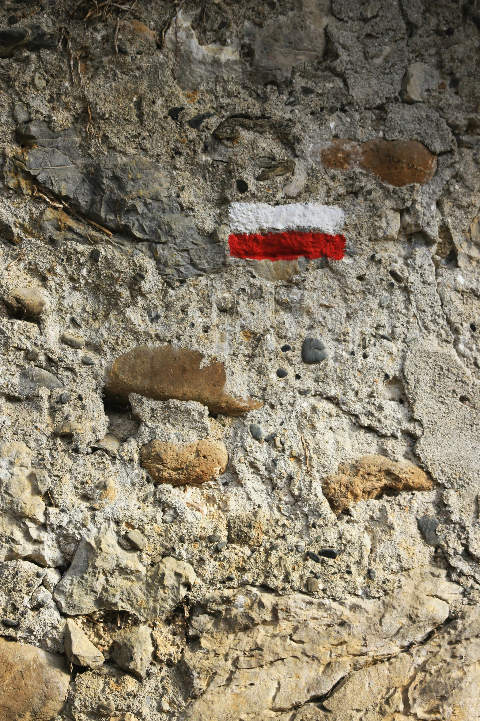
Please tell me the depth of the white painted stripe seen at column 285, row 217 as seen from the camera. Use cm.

roughly 72 cm

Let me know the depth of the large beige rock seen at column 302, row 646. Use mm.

roughly 647 mm

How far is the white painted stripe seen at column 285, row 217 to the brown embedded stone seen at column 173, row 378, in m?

roughly 0.18 m

